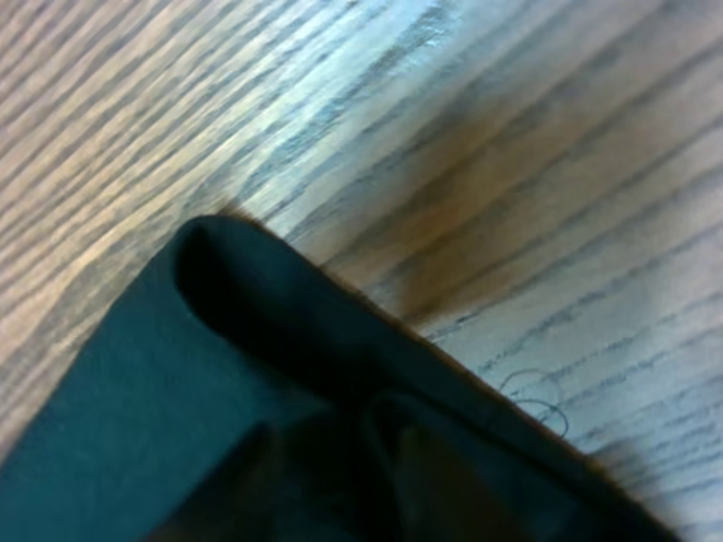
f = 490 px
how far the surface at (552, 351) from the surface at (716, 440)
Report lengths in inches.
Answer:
1.6 in
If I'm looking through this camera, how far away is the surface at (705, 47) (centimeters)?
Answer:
9.0 cm
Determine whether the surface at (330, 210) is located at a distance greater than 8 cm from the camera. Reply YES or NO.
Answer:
YES
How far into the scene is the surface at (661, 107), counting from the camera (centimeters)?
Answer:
9.4 cm
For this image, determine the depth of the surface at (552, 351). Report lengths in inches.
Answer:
4.4 in
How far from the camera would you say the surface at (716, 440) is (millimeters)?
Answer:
112 mm
